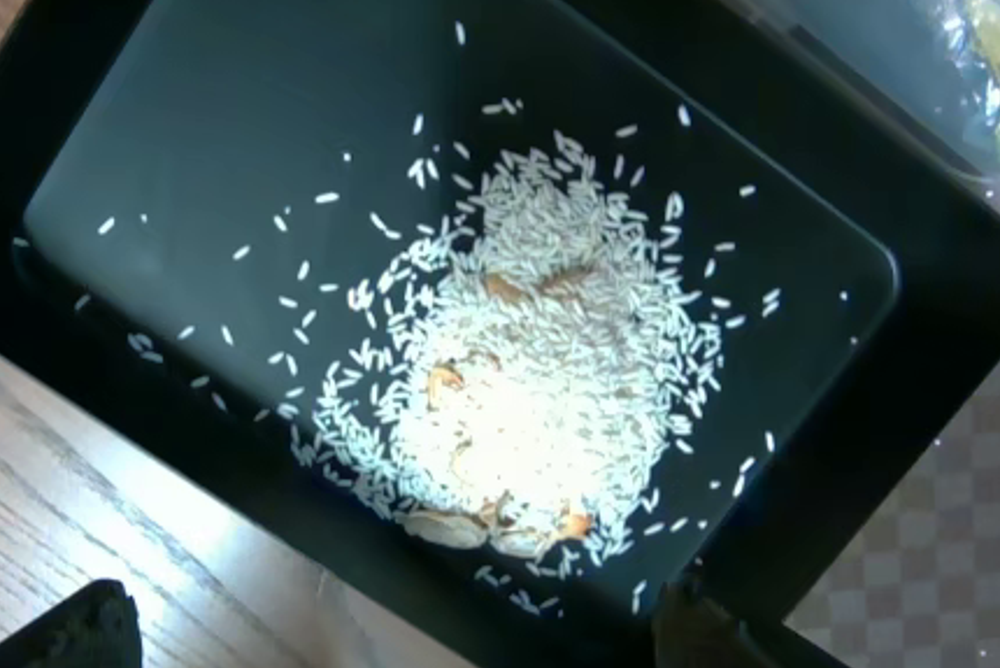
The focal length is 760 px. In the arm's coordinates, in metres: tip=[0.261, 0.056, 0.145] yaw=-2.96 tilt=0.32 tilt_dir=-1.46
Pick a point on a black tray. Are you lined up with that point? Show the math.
Black tray: at (280, 68)
Where the gripper would land: (378, 391)
Error right in the image ≈ -0.031 m
Error up in the image ≈ 0.101 m
Image right, in the arm's axes = (cos(yaw), sin(yaw)) = (cos(-2.96), sin(-2.96)) = (-0.984, -0.181)
Image up, in the arm's axes = (-sin(yaw), cos(yaw)) = (0.181, -0.984)
Move = error right * image right + error up * image up = -0.031 * (-0.984, -0.181) + 0.101 * (0.181, -0.984) = (0.049, -0.094) m
Target = tip + move = (0.261, 0.056) + (0.049, -0.094) = (0.310, -0.038) m
Distance to move = sqrt(0.049^2 + (-0.094)^2) = 0.106 m
Lined up (within 0.02 m)? 0.106 >= 0.02, so no
